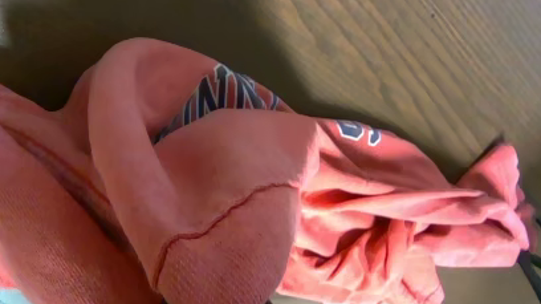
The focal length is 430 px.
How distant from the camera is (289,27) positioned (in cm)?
30.6

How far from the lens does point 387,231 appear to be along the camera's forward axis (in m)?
0.39

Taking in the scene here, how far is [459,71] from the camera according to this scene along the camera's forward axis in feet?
1.39

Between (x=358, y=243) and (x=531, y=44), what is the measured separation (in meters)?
0.29

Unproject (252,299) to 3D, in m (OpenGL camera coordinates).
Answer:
(-0.003, -0.025, -0.075)

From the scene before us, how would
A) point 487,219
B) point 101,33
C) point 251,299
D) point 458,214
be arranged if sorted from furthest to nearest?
point 487,219, point 458,214, point 101,33, point 251,299

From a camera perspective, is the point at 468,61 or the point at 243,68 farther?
the point at 468,61

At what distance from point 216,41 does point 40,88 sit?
0.371ft

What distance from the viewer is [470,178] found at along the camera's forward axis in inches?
18.70

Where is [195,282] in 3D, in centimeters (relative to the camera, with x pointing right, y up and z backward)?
(-1.4, -2.4, -7.9)

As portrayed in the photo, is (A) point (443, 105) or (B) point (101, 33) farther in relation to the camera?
(A) point (443, 105)

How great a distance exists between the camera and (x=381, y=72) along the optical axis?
0.37 meters

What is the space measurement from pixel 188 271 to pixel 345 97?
0.959 feet

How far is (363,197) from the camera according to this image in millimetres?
348

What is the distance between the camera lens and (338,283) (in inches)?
14.88

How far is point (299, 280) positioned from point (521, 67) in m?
0.33

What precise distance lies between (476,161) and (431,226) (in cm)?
10.7

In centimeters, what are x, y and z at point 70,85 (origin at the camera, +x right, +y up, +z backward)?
(-11.5, 3.8, -23.5)

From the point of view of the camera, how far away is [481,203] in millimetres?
435

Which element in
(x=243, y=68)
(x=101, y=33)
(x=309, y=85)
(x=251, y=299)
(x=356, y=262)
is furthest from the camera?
(x=356, y=262)

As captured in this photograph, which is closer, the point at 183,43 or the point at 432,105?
the point at 183,43

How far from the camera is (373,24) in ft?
1.14

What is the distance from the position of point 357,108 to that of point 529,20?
0.760ft
